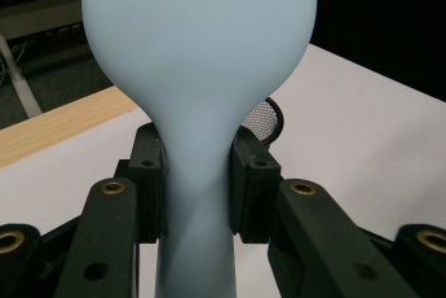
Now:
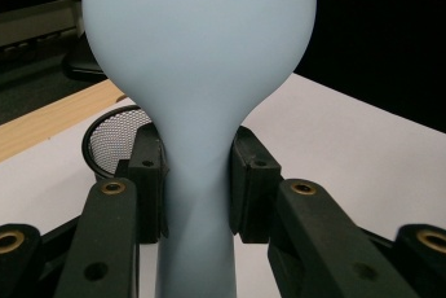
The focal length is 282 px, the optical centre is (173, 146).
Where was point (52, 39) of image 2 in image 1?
hidden
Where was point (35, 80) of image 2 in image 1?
[86, 61]
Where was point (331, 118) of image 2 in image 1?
[398, 113]
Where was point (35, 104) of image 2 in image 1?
[86, 83]
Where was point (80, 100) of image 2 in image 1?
hidden
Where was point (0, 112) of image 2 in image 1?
[55, 89]
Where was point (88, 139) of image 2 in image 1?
hidden
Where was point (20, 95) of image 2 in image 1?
[72, 74]
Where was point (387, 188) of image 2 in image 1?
out of view
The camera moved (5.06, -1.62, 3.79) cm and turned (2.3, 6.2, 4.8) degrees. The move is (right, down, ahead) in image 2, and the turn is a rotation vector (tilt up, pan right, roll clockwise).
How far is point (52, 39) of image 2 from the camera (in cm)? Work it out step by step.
Same point in image 1: hidden, so can't triangulate
Depth by eye ~ 203.6 cm
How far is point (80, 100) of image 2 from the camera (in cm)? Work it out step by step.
Same point in image 1: hidden, so can't triangulate
Depth by eye ~ 46.3 cm
